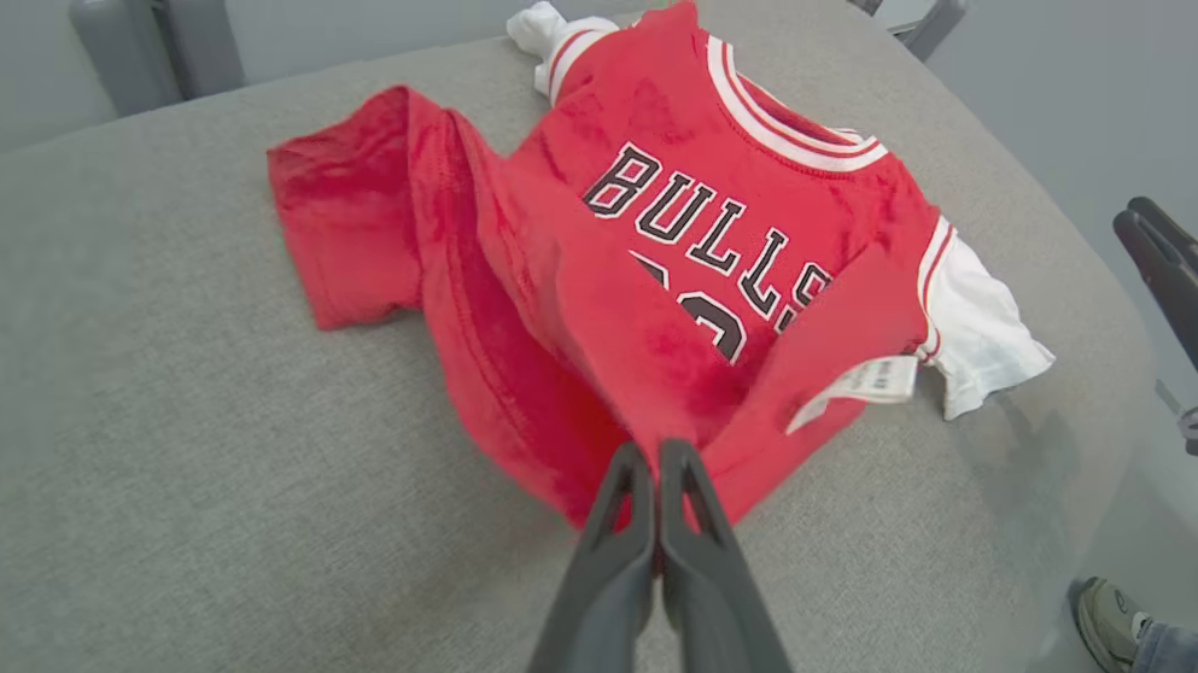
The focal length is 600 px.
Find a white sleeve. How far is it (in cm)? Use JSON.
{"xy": [986, 353], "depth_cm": 37.0}
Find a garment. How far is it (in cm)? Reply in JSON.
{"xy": [609, 261], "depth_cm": 24.9}
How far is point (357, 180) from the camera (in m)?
0.260
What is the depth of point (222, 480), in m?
0.215
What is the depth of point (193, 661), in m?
0.191
